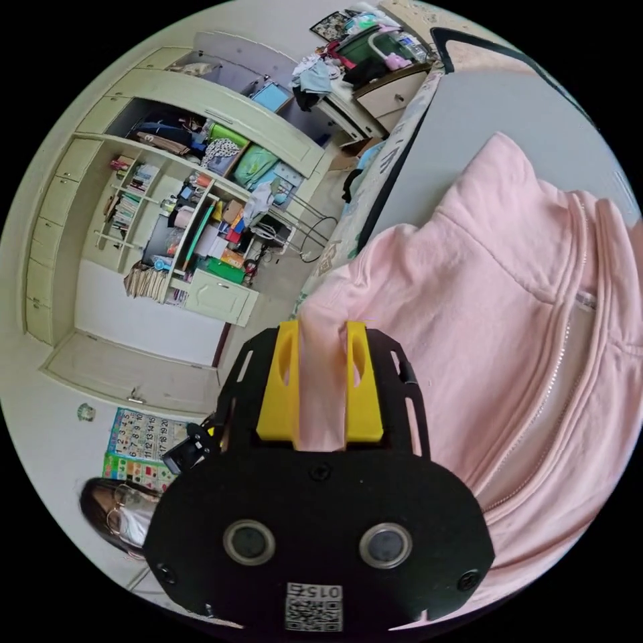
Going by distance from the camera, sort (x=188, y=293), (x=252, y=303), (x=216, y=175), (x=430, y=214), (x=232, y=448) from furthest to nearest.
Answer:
(x=252, y=303)
(x=188, y=293)
(x=216, y=175)
(x=430, y=214)
(x=232, y=448)

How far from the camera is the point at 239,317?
1972mm

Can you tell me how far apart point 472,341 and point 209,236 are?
2.277 m

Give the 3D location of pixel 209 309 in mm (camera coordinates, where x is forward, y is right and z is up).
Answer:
(1743, -1149, 153)

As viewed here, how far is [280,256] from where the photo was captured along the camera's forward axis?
1.839 meters

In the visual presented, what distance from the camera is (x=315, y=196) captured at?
171.3cm

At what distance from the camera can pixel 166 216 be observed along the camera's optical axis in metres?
1.422

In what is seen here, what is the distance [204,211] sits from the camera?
1461 mm

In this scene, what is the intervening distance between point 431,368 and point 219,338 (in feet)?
9.406

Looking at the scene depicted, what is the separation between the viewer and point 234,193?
1424mm

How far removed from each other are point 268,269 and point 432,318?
205.1 cm

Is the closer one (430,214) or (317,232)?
(430,214)

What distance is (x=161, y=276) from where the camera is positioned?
1384 mm

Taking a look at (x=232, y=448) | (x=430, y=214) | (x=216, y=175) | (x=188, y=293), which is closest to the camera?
(x=232, y=448)

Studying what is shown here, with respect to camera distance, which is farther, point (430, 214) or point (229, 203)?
point (229, 203)

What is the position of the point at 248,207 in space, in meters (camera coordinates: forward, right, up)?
(0.958, -0.440, 0.704)

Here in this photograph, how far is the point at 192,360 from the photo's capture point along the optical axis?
93.59 inches

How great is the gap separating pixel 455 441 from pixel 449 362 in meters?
0.064

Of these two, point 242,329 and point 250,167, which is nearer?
point 250,167

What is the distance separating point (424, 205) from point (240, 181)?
2062 mm

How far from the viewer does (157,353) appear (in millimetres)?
2015

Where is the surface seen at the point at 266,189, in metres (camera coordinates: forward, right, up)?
(0.867, -0.301, 0.747)

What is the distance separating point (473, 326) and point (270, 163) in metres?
2.147
